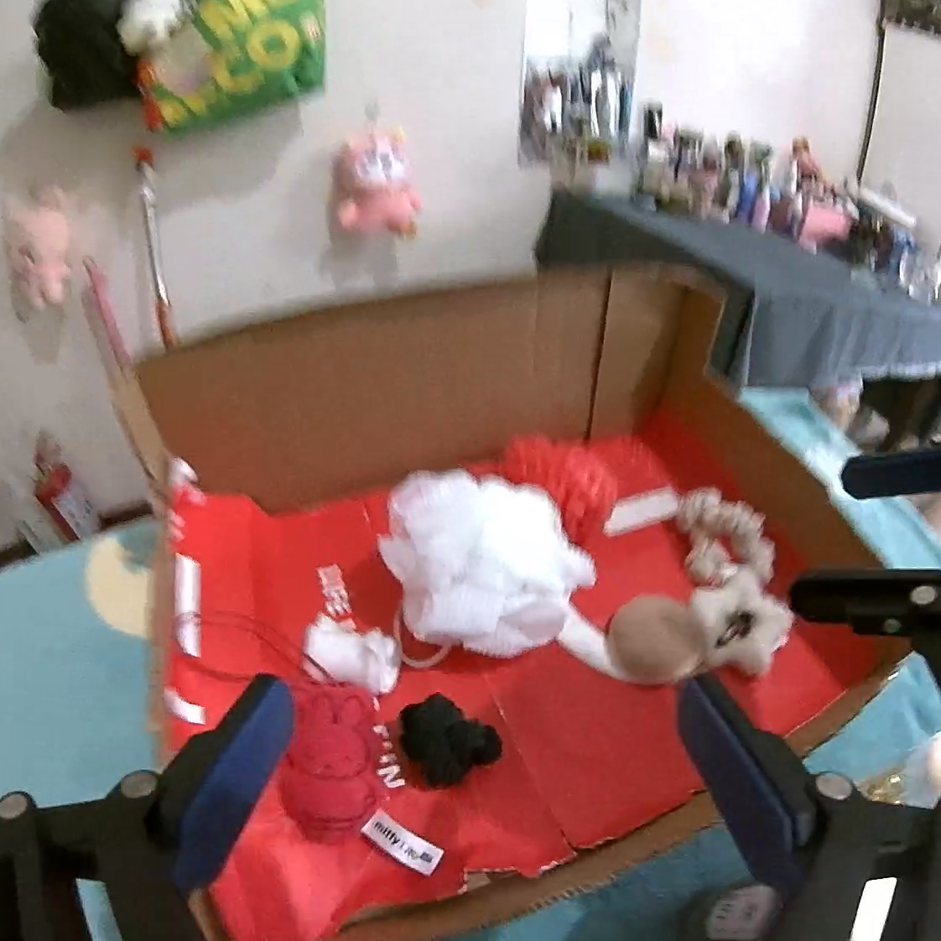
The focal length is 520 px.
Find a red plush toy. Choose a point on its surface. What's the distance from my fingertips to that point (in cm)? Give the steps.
Where the fingertips would meet: pixel (483, 670), depth: about 13.1 cm
Red plush toy: pixel (574, 475), depth: about 27.7 cm
Ahead = object depth - fingertip depth = 27.7 - 13.1 = 14.6 cm
Right of the fingertips: about 4.9 cm
Down from the fingertips: about -6.8 cm
Straight-line distance = sqrt(ahead^2 + right^2 + down^2) = sqrt(14.6^2 + 4.9^2 + (-6.8)^2) = 16.8 cm
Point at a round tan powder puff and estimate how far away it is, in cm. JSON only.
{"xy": [652, 638], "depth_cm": 25.7}
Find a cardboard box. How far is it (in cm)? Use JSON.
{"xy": [313, 408], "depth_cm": 28.0}
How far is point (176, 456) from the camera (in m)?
0.26
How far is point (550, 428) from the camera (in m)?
0.36
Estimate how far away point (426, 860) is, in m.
0.18
